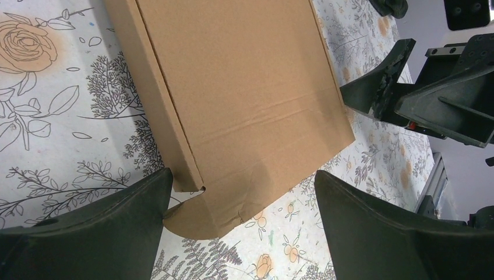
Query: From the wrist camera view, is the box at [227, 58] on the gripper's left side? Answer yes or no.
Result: Yes
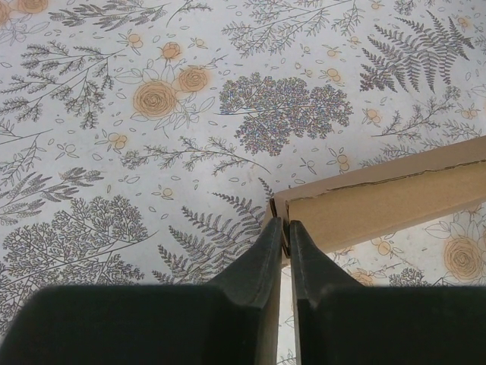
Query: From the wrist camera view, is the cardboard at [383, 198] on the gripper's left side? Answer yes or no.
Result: No
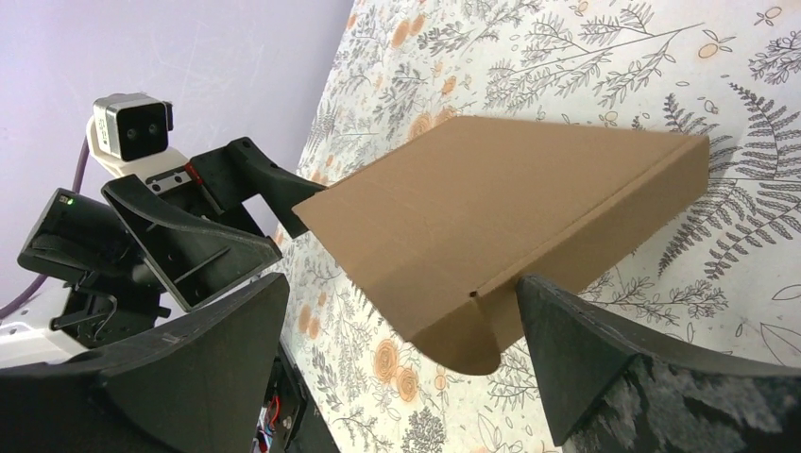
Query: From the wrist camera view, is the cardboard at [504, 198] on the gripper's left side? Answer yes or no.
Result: No
